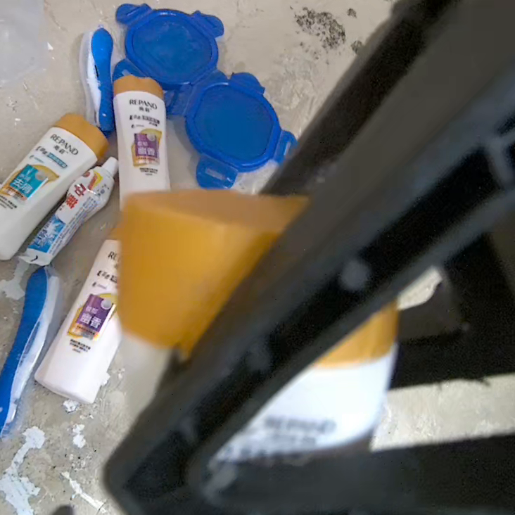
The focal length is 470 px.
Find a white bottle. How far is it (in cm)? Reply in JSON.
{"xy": [71, 145], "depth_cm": 35.2}
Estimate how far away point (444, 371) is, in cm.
9.7
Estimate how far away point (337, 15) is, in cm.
50.9
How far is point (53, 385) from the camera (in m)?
0.28
